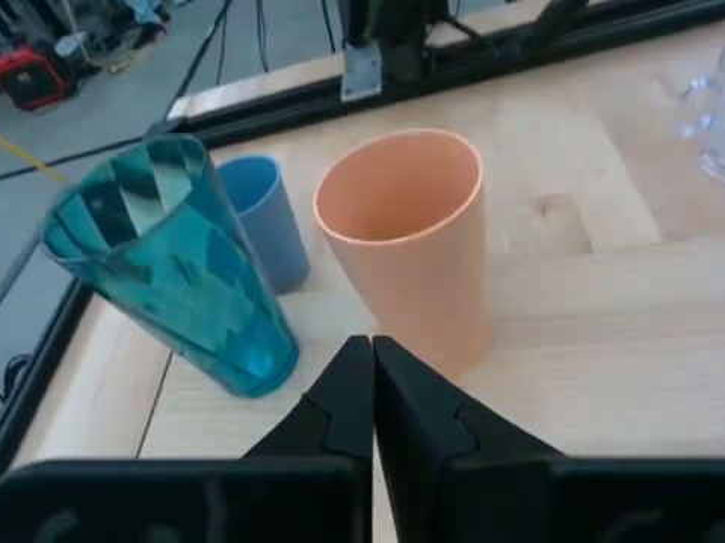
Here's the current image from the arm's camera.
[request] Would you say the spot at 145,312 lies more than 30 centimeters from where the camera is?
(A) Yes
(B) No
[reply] B
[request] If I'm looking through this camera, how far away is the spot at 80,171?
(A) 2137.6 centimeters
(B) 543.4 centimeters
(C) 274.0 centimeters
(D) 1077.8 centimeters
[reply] C
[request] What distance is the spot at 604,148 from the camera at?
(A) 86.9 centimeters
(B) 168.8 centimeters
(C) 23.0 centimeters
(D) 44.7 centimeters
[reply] D
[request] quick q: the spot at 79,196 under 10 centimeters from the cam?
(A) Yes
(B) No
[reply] B
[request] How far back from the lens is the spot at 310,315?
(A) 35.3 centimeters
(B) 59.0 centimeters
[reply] A
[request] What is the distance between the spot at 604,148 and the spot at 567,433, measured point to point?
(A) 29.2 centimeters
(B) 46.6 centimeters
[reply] A
